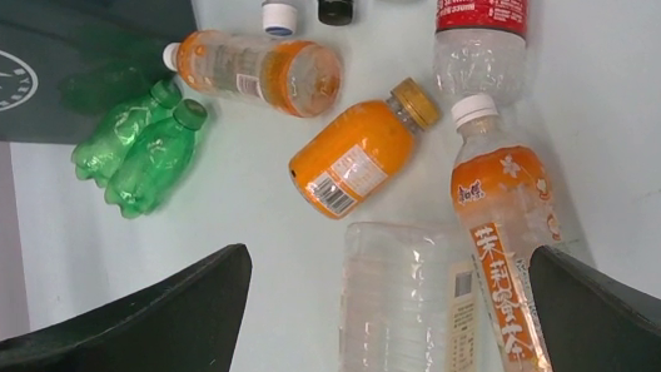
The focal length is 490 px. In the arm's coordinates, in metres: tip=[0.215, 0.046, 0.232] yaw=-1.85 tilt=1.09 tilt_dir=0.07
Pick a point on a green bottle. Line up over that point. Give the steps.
Green bottle: pixel (159, 155)
Spot straight below the gripper: (572, 245)
Gap right in the picture ≈ -0.408 m
Gap up in the picture ≈ 0.097 m
Picture right, in the arm's axes = (cos(yaw), sin(yaw)) = (cos(-1.85), sin(-1.85)) = (-0.276, -0.961)
Picture up, in the arm's axes = (-sin(yaw), cos(yaw)) = (0.961, -0.276)
Move = gap right × picture right + gap up × picture up = -0.408 × (-0.276, -0.961) + 0.097 × (0.961, -0.276) = (0.206, 0.365) m
Target = tip + move = (0.215, 0.046) + (0.206, 0.365) = (0.421, 0.411) m
Distance to move = √(0.206² + 0.365²) = 0.419 m
Lined up before the move (within 0.02 m)? 0.419 ≥ 0.02, so no
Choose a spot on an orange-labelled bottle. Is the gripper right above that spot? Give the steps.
Orange-labelled bottle: pixel (293, 74)
Spot straight below the gripper: (572, 245)
Gap right in the picture ≈ -0.195 m
Gap up in the picture ≈ 0.139 m
Picture right, in the arm's axes = (cos(yaw), sin(yaw)) = (cos(-1.85), sin(-1.85)) = (-0.276, -0.961)
Picture up, in the arm's axes = (-sin(yaw), cos(yaw)) = (0.961, -0.276)
Move = gap right × picture right + gap up × picture up = -0.195 × (-0.276, -0.961) + 0.139 × (0.961, -0.276) = (0.187, 0.149) m
Target = tip + move = (0.215, 0.046) + (0.187, 0.149) = (0.402, 0.195) m
Distance to move = √(0.187² + 0.149²) = 0.239 m
Lined up (within 0.02 m)? 0.239 ≥ 0.02, so no
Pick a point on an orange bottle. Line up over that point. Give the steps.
Orange bottle: pixel (366, 145)
Spot straight below the gripper: (572, 245)
Gap right in the picture ≈ -0.126 m
Gap up in the picture ≈ 0.072 m
Picture right, in the arm's axes = (cos(yaw), sin(yaw)) = (cos(-1.85), sin(-1.85)) = (-0.276, -0.961)
Picture up, in the arm's axes = (-sin(yaw), cos(yaw)) = (0.961, -0.276)
Move = gap right × picture right + gap up × picture up = -0.126 × (-0.276, -0.961) + 0.072 × (0.961, -0.276) = (0.104, 0.101) m
Target = tip + move = (0.215, 0.046) + (0.104, 0.101) = (0.319, 0.147) m
Distance to move = √(0.104² + 0.101²) = 0.145 m
Lined up before the move (within 0.02 m)? 0.145 ≥ 0.02, so no
